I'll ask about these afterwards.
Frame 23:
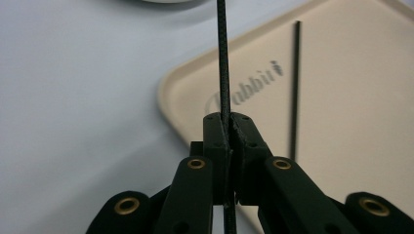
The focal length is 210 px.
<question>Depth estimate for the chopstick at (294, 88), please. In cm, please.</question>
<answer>21.1 cm.</answer>
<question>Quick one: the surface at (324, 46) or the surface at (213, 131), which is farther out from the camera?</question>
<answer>The more distant is the surface at (324, 46).</answer>
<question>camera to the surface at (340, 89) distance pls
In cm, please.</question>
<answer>I'd estimate 22.1 cm.</answer>
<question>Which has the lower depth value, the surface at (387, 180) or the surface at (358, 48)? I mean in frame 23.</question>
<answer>The closer one is the surface at (387, 180).</answer>
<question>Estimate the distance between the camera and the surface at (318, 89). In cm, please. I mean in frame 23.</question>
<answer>21.6 cm.</answer>
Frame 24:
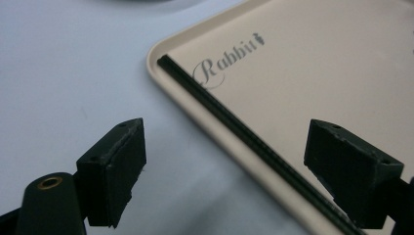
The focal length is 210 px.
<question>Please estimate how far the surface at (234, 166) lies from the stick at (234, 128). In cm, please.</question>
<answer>They're about 2.9 cm apart.</answer>
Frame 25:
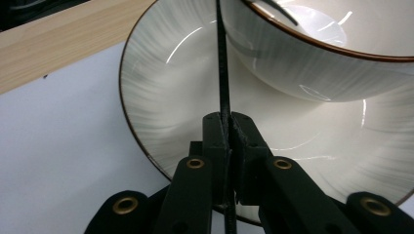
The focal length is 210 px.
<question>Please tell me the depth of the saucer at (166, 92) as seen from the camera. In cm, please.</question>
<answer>I'd estimate 13.7 cm.</answer>
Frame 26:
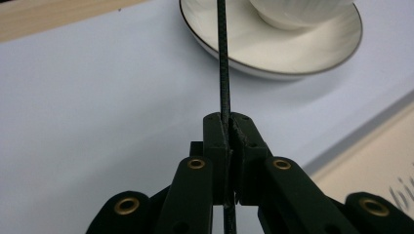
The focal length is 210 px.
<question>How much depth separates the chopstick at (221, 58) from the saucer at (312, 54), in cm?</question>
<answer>9.4 cm, approximately.</answer>
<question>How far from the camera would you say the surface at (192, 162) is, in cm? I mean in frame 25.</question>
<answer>Roughly 7.1 cm.</answer>
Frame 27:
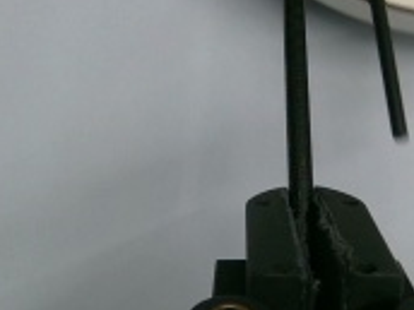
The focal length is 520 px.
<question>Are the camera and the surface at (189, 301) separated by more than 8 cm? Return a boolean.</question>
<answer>True</answer>
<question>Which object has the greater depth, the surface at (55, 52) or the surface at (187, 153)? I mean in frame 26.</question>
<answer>That's the surface at (55, 52).</answer>
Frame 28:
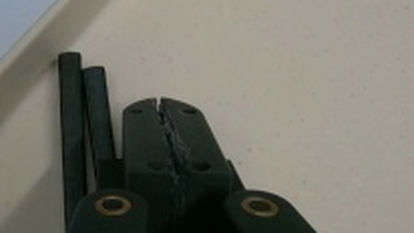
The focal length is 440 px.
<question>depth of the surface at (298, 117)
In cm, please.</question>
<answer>Around 13.5 cm.</answer>
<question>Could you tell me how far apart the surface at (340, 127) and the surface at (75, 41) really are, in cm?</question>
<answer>8.2 cm</answer>
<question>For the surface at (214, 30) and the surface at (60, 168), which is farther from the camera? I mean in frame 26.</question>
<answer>I think the surface at (214, 30).</answer>
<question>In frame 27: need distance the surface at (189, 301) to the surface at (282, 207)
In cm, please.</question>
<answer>Approximately 7.8 cm.</answer>
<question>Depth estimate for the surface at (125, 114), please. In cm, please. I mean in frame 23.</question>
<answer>Depth: 17.3 cm.</answer>
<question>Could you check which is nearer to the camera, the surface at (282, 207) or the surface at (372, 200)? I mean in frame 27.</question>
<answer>The surface at (282, 207) is closest.</answer>
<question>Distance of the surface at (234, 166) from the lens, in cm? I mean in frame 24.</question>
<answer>The surface at (234, 166) sits about 15.4 cm away.</answer>
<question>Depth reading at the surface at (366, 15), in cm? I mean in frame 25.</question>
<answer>I'd estimate 12.8 cm.</answer>
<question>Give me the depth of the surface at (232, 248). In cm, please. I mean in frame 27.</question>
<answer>The depth is 16.6 cm.</answer>
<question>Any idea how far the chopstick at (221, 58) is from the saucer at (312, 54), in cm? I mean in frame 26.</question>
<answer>Looks like 13.9 cm.</answer>
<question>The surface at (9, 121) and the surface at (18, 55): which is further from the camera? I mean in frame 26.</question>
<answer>Farther: the surface at (18, 55)</answer>
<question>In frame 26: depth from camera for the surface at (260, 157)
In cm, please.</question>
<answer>About 7.1 cm.</answer>
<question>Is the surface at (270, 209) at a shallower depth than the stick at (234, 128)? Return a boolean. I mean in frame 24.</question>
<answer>True</answer>
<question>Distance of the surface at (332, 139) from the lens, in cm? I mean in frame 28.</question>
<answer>Roughly 13.5 cm.</answer>
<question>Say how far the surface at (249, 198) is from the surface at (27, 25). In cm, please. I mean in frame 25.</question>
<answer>Best guess: 26.1 cm.</answer>
